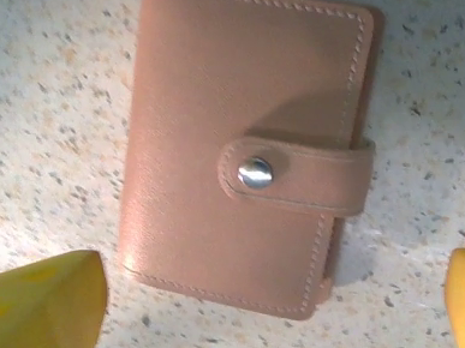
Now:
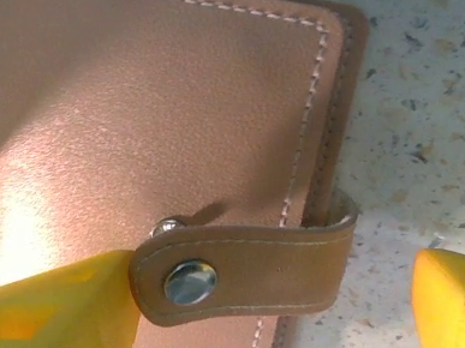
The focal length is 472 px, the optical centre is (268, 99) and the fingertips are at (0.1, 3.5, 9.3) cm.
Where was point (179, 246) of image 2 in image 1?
[251, 147]
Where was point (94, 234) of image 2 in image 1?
[198, 142]
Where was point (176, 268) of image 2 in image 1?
[247, 161]
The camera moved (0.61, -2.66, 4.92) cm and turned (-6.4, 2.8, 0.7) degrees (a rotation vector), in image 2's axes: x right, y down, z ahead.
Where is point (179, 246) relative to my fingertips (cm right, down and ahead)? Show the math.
In image 1: (251, 147)
Lens distortion: small
With the camera's turn undone = (251, 147) rotated by (6.4, -2.8, -0.7) degrees = (228, 95)
Parallax in y = 95 - 246 = -151 px
Pixels from centre = 95 - 99 = -4 px
Depth = (focal length * move down - pixels from centre * move ahead) / parallax = (472 * (-2.66) - (-4) * 4.92) / (-151) = (-1255.52 - (-19.68)) / (-151) = -1235.84 / (-151) = 8.2 cm
Right of the camera = (x - centre x) * depth / focal length = (179 - 268) * 8.2 / 472 = -1.5 cm
Down from the camera = (y - centre y) * depth / focal length = (246 - 99) * 8.2 / 472 = 2.6 cm
Offset = (right, down, depth) - fingertips = (-1.5, 2.6, 8.2) - (0.1, 3.5, 9.3) = (-1.6, -0.9, -1.1) cm
Between the fingers? maybe
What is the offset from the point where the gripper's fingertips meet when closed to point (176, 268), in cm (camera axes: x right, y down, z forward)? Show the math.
In image 1: (247, 161)
Lens distortion: small
With the camera's turn undone = (247, 161) rotated by (6.4, -2.8, -0.7) degrees = (225, 108)
Parallax in y = 108 - 268 = -160 px
Pixels from centre = 108 - 99 = 9 px
Depth = (focal length * move down - pixels from centre * move ahead) / parallax = (472 * (-2.66) - 9 * 4.92) / (-160) = (-1255.52 - 44.28) / (-160) = -1299.8 / (-160) = 8.1 cm
Right of the camera = (x - centre x) * depth / focal length = (176 - 268) * 8.1 / 472 = -1.6 cm
Down from the camera = (y - centre y) * depth / focal length = (268 - 99) * 8.1 / 472 = 2.9 cm
Offset = (right, down, depth) - fingertips = (-1.6, 2.9, 8.1) - (0.1, 3.5, 9.3) = (-1.7, -0.6, -1.2) cm
Between the fingers? maybe
